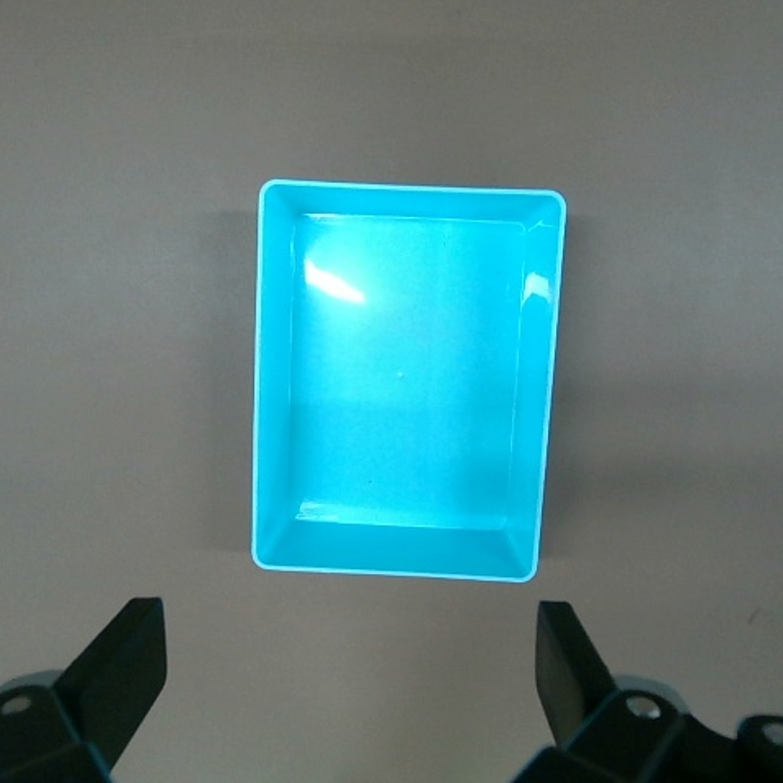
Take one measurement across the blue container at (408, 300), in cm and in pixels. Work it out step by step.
Physical size ~ 24.5 cm
Edge pixels: (256, 375), (549, 386)
Size in pixels = sqrt((549 - 256)**2 + (386 - 375)**2) = 293 px
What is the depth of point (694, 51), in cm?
57.2
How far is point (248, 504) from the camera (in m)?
0.635
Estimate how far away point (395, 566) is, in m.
0.548
